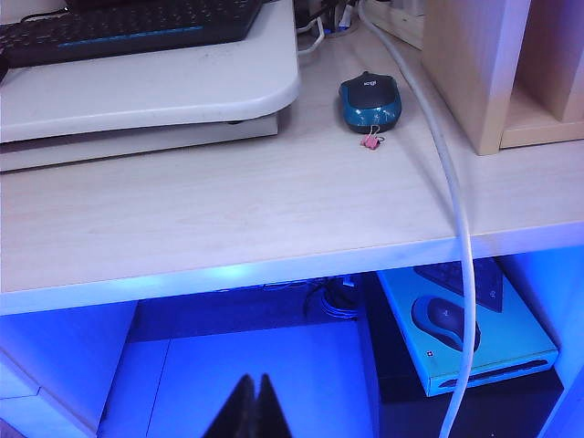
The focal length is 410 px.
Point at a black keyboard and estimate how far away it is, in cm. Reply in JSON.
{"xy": [119, 27], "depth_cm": 48.5}
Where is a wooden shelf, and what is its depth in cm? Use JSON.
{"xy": [484, 64], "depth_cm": 31.4}
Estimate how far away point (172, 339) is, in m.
1.123
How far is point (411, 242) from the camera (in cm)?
28.6
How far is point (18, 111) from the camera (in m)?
0.396
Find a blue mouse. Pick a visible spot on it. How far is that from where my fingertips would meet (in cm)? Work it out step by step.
Where the fingertips would meet: at (258, 379), depth ≈ 9.6 cm
Blue mouse: at (371, 101), depth ≈ 38.1 cm
Forward = object depth - fingertip depth = 38.1 - 9.6 = 28.5 cm
Right of the fingertips ≈ 7.7 cm
Down from the fingertips ≈ -14.3 cm
Distance = √(forward² + right² + down²) = √(28.5² + 7.7² + (-14.3)²) = 32.8 cm
